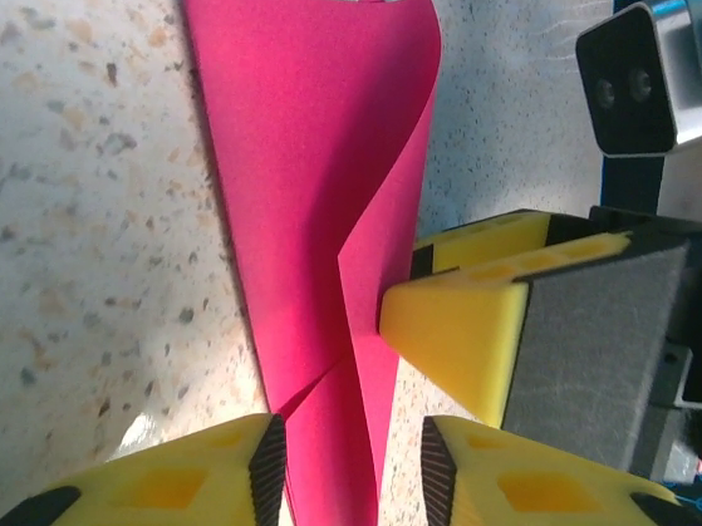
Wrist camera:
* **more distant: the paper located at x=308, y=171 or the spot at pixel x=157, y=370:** The paper located at x=308, y=171
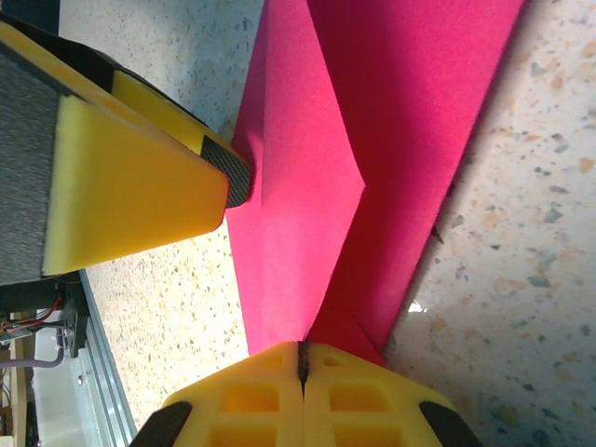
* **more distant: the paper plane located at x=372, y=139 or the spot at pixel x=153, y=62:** The spot at pixel x=153, y=62
